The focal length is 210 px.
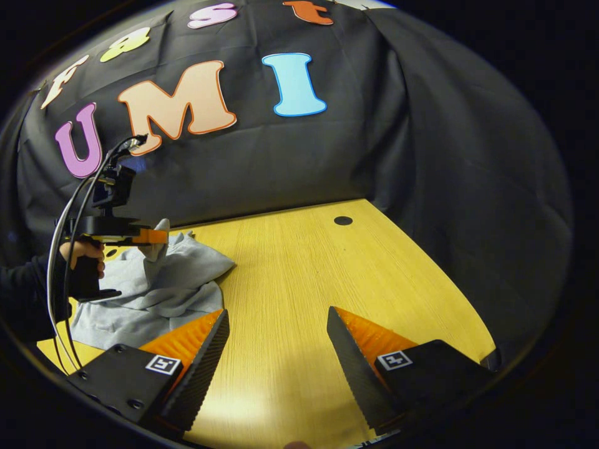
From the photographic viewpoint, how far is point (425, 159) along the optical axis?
2.047 ft

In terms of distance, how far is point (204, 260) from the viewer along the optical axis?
1.416 feet

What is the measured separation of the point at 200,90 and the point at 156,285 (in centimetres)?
64.8

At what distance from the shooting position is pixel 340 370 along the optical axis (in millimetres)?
213

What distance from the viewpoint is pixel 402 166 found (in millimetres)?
692

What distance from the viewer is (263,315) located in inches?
12.73

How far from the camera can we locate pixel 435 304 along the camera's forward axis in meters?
0.296

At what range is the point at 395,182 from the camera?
0.721 metres

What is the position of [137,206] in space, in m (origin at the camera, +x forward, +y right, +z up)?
(0.578, -0.608, 0.083)

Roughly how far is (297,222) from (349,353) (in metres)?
0.552

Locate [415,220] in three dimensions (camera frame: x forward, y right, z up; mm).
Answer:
(769, 508, 23)

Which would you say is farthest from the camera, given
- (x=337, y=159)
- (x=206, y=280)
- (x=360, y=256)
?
(x=337, y=159)

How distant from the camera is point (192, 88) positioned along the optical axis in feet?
1.401

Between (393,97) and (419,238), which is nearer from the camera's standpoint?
(393,97)

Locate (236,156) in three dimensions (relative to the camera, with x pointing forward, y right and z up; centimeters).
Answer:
(59.0, -19.6, 24.9)

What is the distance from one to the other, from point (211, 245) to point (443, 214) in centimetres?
82.1

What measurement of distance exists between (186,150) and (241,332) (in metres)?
0.606

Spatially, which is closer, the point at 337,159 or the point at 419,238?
the point at 337,159

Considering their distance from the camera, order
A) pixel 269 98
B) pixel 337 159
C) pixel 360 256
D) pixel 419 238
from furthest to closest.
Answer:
pixel 419 238 → pixel 337 159 → pixel 269 98 → pixel 360 256

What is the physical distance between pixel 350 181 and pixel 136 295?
0.766 m

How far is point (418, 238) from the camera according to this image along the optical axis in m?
0.776

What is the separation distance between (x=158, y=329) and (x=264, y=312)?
21.7 cm
